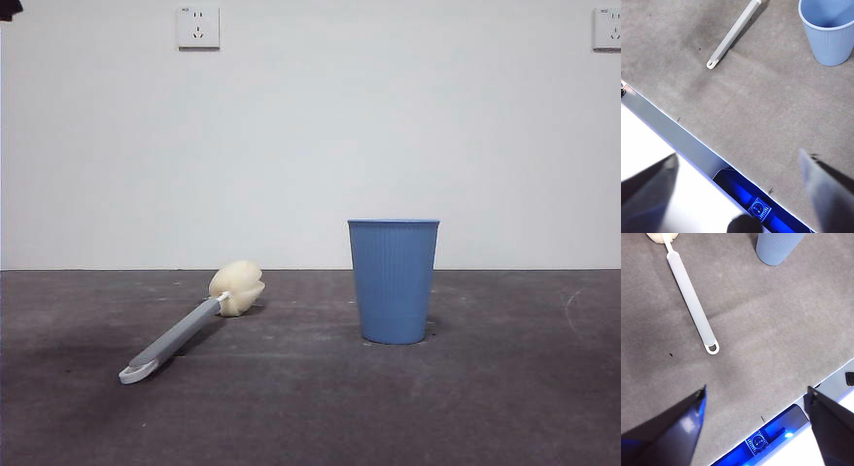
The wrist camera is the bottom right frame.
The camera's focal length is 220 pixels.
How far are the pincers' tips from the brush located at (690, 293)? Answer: 24.1 centimeters
